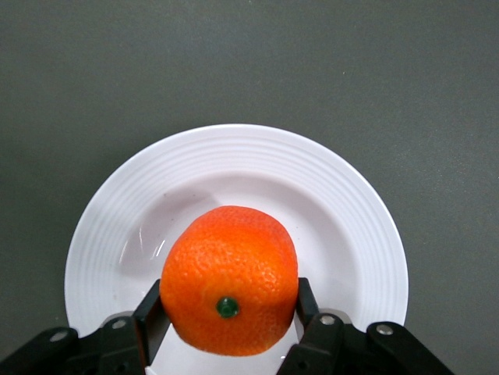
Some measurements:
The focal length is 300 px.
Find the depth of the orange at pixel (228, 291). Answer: About 11.9 centimetres.
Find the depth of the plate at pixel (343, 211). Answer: About 19.5 centimetres.
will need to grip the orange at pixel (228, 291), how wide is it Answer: It's about 5.9 centimetres across.
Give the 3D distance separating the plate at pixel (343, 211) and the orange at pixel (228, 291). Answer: roughly 10.6 centimetres
